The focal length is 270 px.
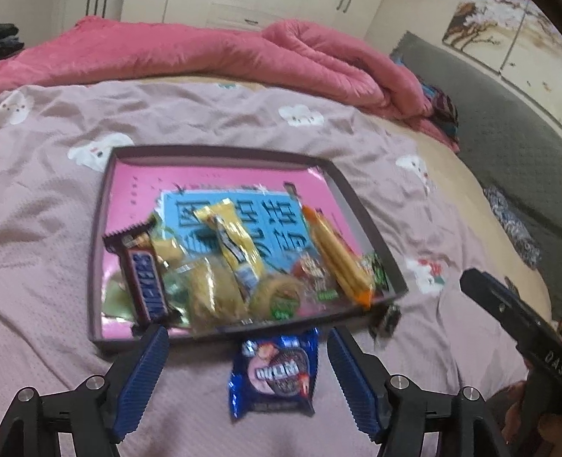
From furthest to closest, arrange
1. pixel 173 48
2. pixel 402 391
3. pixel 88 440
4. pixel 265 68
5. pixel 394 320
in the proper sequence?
pixel 265 68 → pixel 173 48 → pixel 394 320 → pixel 402 391 → pixel 88 440

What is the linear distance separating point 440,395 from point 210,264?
0.541ft

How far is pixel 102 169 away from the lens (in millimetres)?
256

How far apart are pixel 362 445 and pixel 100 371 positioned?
217 millimetres

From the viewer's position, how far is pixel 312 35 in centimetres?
82.6

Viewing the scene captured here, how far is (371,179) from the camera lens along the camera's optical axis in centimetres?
41.3

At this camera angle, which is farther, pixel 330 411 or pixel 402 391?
pixel 330 411

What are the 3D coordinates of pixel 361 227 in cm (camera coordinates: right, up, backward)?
(10.5, 0.3, -33.6)

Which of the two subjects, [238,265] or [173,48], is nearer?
[238,265]

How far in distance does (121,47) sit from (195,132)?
421mm

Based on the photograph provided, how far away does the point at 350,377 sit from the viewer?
8.4 cm

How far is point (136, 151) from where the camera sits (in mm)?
274

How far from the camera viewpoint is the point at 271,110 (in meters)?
0.47

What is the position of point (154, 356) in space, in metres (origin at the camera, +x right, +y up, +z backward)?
(-0.048, -0.049, -0.085)

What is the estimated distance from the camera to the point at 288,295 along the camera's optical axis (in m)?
0.20

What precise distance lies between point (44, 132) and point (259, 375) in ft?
1.42

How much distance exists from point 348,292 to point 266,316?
0.243 feet

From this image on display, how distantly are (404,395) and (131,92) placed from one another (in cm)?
50.9

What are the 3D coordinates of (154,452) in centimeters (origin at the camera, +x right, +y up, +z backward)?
(-8.1, -14.8, -11.5)

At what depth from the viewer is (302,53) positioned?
823 millimetres

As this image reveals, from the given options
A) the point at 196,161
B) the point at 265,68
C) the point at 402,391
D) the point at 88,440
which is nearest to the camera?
the point at 88,440

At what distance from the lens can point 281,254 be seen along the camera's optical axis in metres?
0.27
